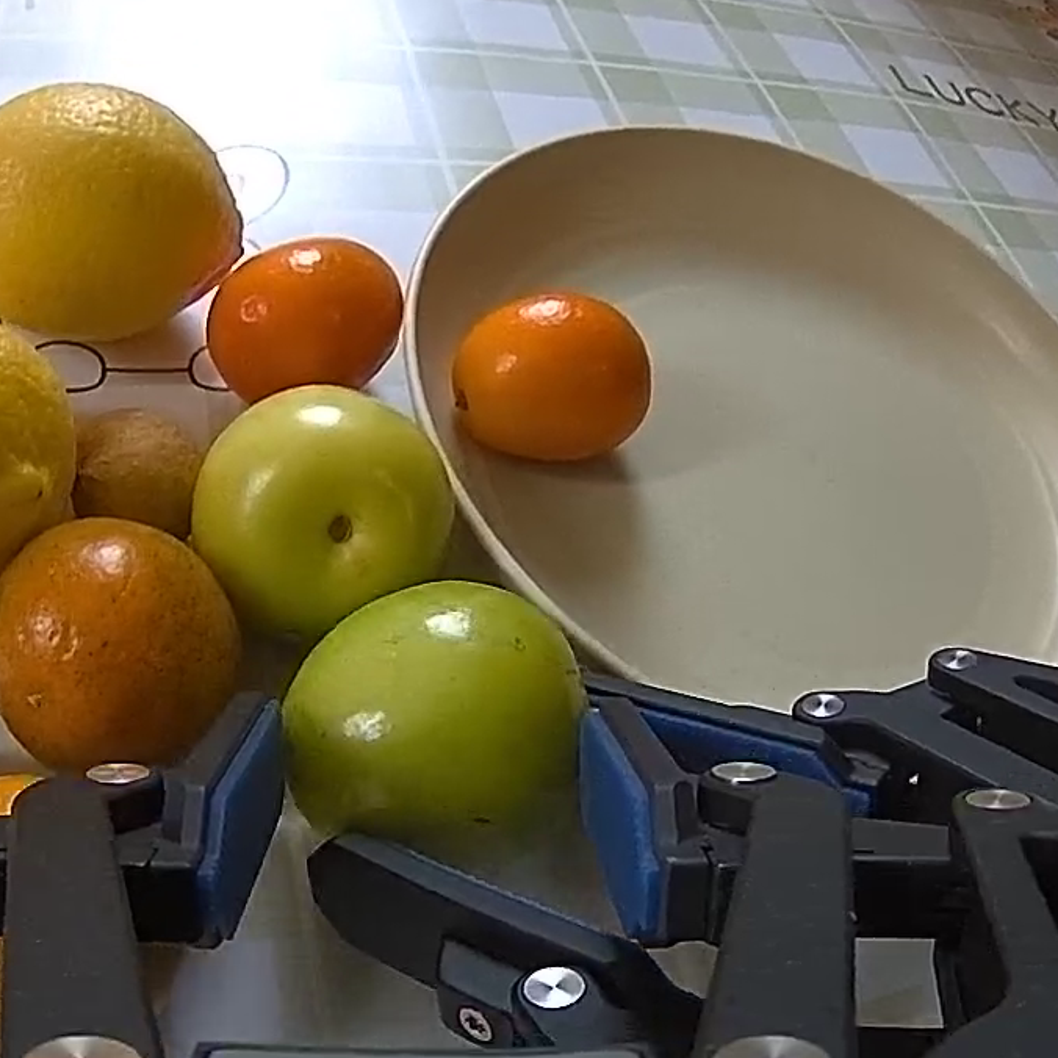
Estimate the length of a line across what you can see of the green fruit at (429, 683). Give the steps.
Real size ≈ 3.5 cm
Edge pixels: (417, 587), (448, 829)
Size in pixels = √((448 - 417)² + (829 - 587)²) = 244 px
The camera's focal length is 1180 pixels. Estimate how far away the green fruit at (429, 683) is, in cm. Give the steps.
Distance from the camera = focal length · real size / size in pixels = 1180 · 3.5 / 244 = 16.9 cm
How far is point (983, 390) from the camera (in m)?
0.30
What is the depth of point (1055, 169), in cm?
42.0
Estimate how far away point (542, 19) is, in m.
0.40
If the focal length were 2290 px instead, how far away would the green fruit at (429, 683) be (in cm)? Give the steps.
Distance from the camera = focal length · real size / size in pixels = 2290 · 3.5 / 244 = 32.8 cm
